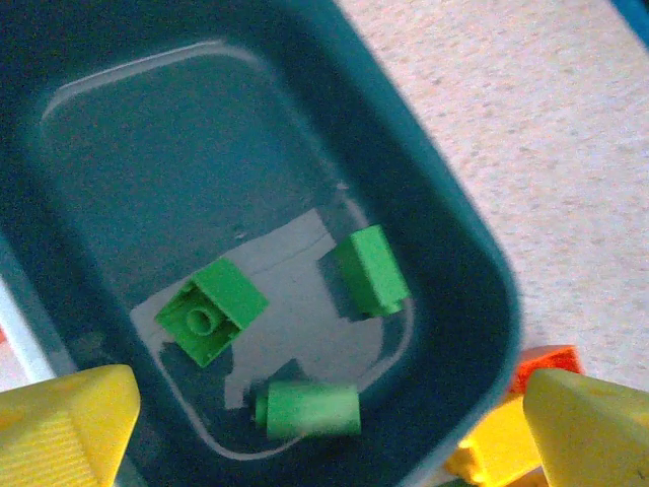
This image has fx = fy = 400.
Please tell me the depth of the point at (148, 467) as seen from the camera.
A. 8.5 centimeters
B. 5.9 centimeters
C. 12.2 centimeters
D. 17.6 centimeters
C.
Which has more distance from the camera: the glossy teal tray at (456, 233) or the point at (236, 127)?
A. the glossy teal tray at (456, 233)
B. the point at (236, 127)
B.
How far is the glossy teal tray at (456, 233) from the point at (148, 467)?
A. 27.4 centimeters
B. 15.0 centimeters
B.
Which is at a greater distance from the camera, the point at (496, 400) or the point at (348, 282)?
A. the point at (496, 400)
B. the point at (348, 282)
B.
From where this photo was taken, how far away is the point at (321, 237)?
A. 5.0 centimeters
B. 45.3 centimeters
C. 10.4 centimeters
D. 21.7 centimeters
D.
